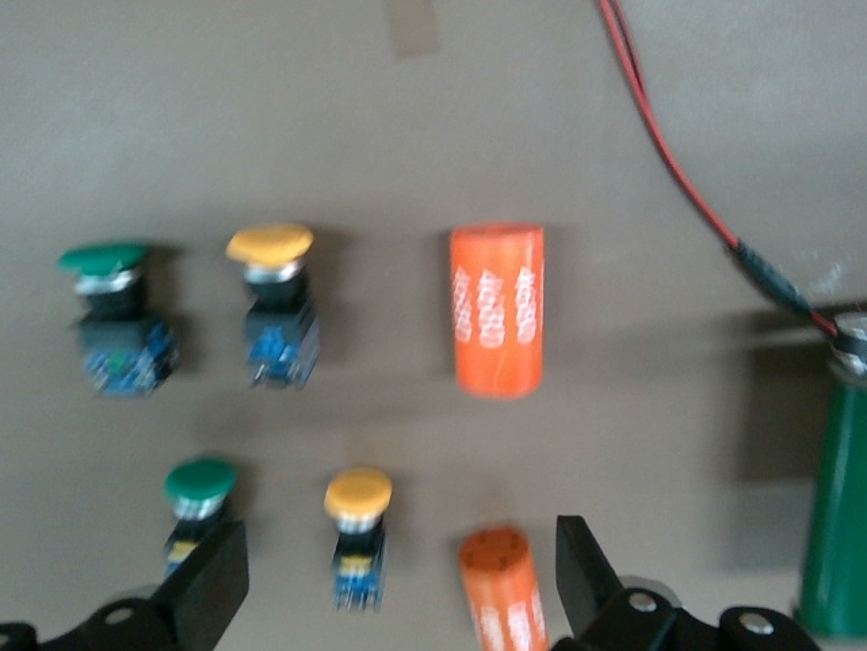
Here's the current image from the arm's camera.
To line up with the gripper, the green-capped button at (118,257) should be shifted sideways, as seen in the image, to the right.
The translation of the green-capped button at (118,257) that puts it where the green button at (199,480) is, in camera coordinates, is 2.2 centimeters to the right, 12.7 centimeters down and 4.5 centimeters forward.
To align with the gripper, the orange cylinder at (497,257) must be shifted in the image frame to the left.
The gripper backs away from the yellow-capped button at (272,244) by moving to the right.
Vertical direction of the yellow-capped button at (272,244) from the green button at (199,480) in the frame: up
